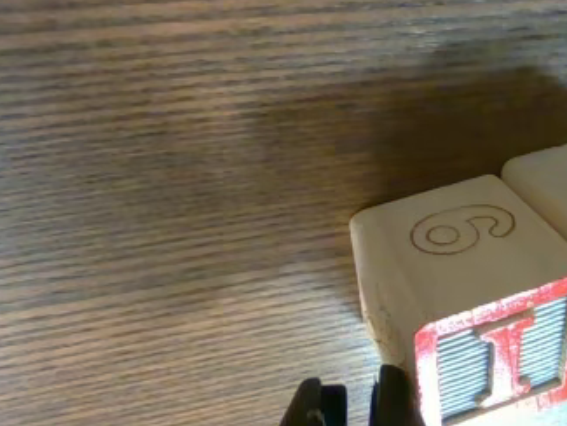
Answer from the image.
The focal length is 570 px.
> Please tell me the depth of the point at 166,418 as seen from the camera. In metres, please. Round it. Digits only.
0.12
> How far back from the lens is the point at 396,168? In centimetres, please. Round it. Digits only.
10
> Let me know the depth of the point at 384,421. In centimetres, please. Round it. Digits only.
8
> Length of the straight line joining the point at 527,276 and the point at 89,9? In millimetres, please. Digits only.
72
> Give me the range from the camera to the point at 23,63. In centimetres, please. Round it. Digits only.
8
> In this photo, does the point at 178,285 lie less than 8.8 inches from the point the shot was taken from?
Yes.
